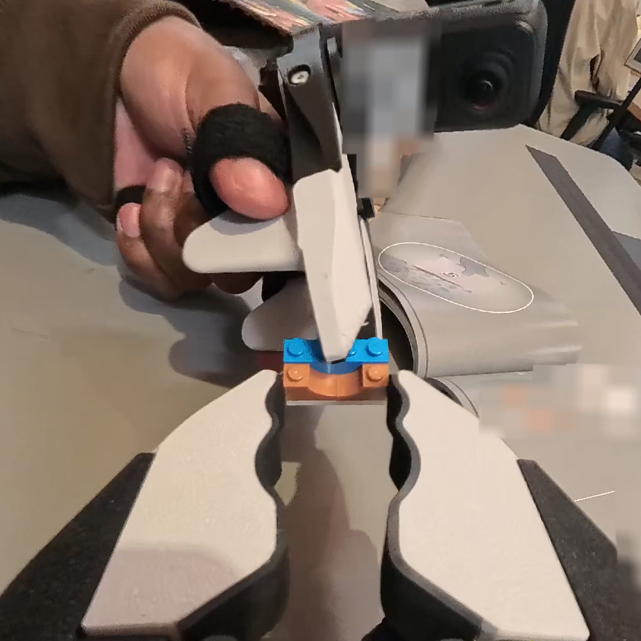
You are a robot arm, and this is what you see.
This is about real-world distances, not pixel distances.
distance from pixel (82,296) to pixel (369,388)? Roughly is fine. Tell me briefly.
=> Roughly 168 mm in a straight line.
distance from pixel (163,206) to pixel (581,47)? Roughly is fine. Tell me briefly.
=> Roughly 2246 mm in a straight line.
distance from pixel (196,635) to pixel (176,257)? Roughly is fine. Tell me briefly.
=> Roughly 168 mm in a straight line.
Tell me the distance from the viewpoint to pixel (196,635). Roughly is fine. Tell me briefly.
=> Roughly 57 mm.
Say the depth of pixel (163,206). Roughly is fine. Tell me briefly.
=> 203 mm or so.
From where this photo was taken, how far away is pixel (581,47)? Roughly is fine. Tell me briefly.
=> Approximately 1927 mm.
